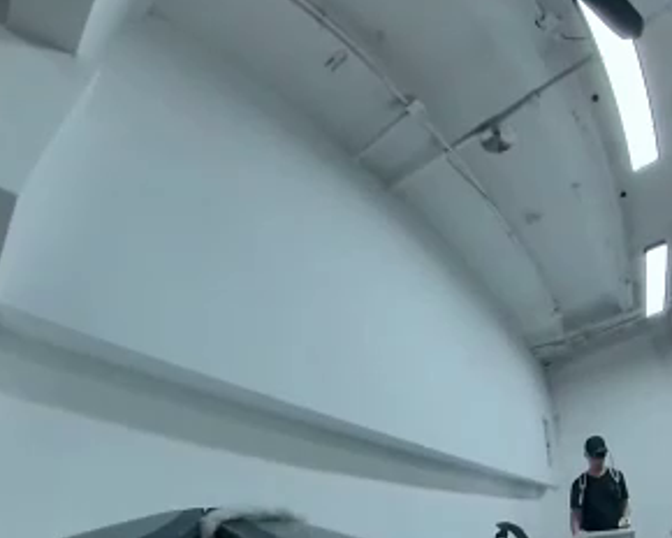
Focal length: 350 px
Prompt: Say which is more distant from the camera: the point at (497, 506) or the point at (286, 40).
Response: The point at (497, 506) sits farther back.

Prompt: Estimate depth: the point at (191, 342).
Response: 0.81 m from the camera.

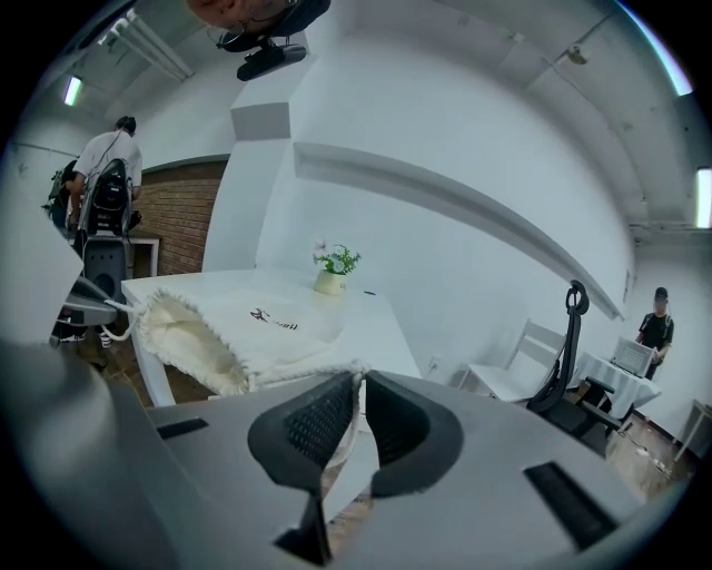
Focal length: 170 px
Prompt: Estimate depth: the point at (464, 236).
Response: 0.98 m from the camera.

